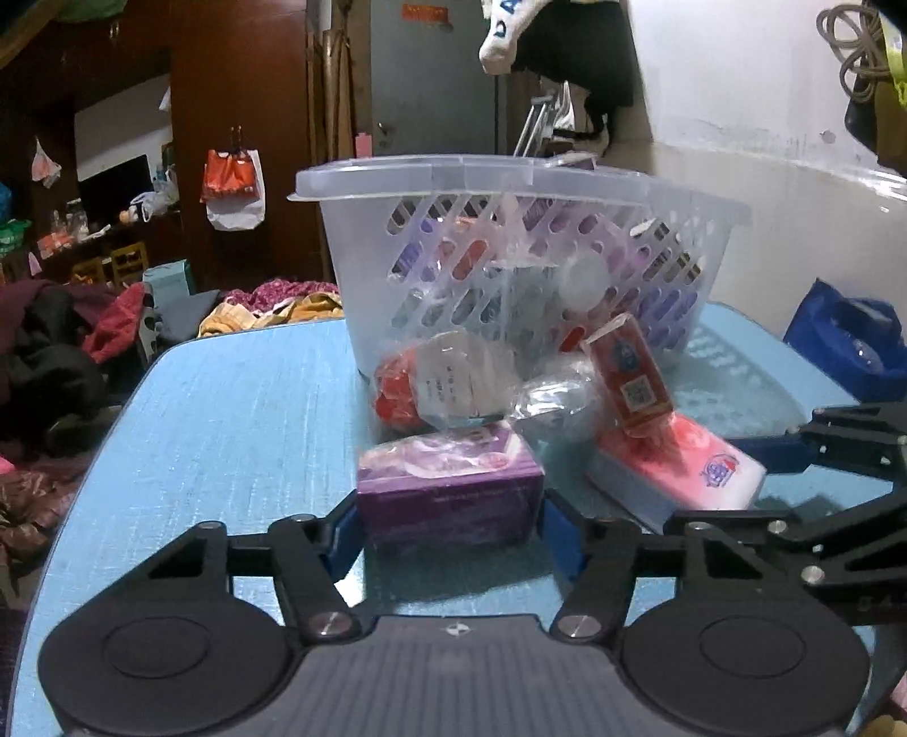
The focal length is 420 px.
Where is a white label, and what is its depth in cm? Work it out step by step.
Position in the image: (436, 386)
Opposite edges: (413, 388), (516, 368)
Apparent span = √((516 − 413)² + (388 − 368)²) = 105 px
True span ≈ 4.6 cm
Depth = focal length × true span ÷ apparent span = 420 × 4.6 ÷ 105 = 18.4 cm
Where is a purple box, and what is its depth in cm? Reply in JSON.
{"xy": [447, 487], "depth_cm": 13.2}
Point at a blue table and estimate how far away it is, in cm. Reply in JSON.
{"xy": [226, 409], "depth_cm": 23.5}
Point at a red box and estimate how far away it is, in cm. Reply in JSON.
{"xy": [632, 380], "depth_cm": 15.9}
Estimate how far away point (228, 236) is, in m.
1.953
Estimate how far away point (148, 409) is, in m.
0.234
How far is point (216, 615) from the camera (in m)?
0.058
